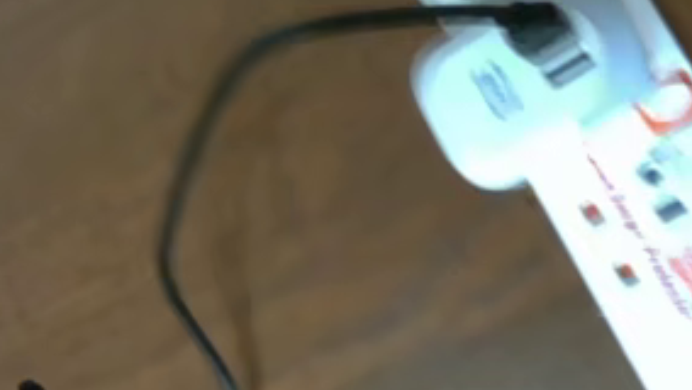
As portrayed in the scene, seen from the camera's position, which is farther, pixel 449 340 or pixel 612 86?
pixel 449 340

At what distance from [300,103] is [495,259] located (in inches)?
3.89

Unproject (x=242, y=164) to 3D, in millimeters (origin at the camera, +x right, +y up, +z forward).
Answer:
(-41, 13, 326)

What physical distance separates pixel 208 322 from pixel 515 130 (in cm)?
16.2

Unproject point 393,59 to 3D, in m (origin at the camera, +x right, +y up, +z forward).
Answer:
(0.019, 0.052, 0.304)

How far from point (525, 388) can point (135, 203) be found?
0.580 ft

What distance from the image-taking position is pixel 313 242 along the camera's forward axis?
0.314 metres

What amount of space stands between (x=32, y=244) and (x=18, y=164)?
0.036 meters

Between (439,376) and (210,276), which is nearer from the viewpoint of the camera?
(439,376)

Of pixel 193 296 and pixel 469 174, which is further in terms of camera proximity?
pixel 193 296

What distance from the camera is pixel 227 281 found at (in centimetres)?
32.7

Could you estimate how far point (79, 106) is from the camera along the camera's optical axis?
13.99 inches

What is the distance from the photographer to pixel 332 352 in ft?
1.017

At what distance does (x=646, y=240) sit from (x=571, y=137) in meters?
0.048

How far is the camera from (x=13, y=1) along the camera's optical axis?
37.0 cm

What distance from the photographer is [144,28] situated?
1.131 feet

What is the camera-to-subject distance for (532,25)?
207mm

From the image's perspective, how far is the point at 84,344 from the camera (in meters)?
0.351

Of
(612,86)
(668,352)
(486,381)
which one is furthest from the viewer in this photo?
(486,381)

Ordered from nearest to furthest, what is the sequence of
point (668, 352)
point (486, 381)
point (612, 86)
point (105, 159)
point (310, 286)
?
1. point (612, 86)
2. point (668, 352)
3. point (486, 381)
4. point (310, 286)
5. point (105, 159)

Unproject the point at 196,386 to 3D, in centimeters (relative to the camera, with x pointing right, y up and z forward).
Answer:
(-5.9, -7.7, 33.1)

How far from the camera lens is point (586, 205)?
25.2cm
